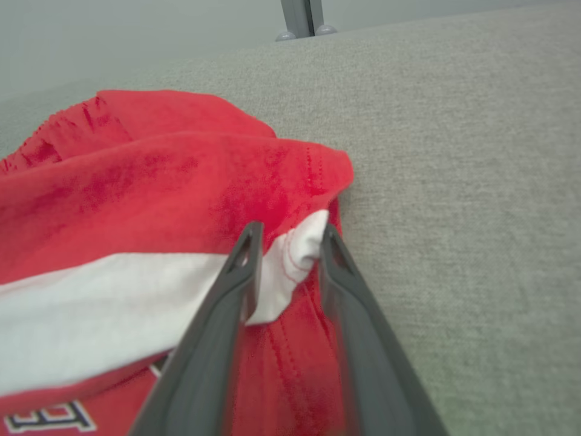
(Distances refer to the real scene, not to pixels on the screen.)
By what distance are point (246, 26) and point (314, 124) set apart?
447 millimetres

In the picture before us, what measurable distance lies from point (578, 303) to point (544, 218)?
3.2 centimetres

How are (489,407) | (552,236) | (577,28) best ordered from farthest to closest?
(577,28)
(552,236)
(489,407)

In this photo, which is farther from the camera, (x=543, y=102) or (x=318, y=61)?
(x=318, y=61)

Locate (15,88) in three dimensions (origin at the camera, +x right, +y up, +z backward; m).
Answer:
(-0.665, 0.314, -0.683)

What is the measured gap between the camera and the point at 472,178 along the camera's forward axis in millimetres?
123

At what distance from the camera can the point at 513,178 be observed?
11.9 centimetres

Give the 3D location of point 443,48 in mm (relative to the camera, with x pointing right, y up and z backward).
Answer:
(99, 110, -186)

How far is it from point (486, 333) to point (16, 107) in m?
0.433

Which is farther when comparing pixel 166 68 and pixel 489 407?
pixel 166 68

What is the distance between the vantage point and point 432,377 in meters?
0.088

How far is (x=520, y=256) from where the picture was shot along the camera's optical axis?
0.332 feet

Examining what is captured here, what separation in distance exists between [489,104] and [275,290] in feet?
0.469

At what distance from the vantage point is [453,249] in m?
0.107

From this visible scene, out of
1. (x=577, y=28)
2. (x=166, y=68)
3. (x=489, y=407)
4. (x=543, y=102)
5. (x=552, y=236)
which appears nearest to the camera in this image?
(x=489, y=407)

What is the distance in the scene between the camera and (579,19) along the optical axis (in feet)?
0.592

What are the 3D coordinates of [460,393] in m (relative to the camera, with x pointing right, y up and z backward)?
(0.050, -0.051, -0.084)

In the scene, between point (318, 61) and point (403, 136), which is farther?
point (318, 61)

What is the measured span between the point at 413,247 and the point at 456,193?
0.105 feet

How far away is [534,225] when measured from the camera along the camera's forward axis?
0.348 ft

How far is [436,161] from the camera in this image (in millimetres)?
132

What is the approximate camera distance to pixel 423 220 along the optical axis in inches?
4.59
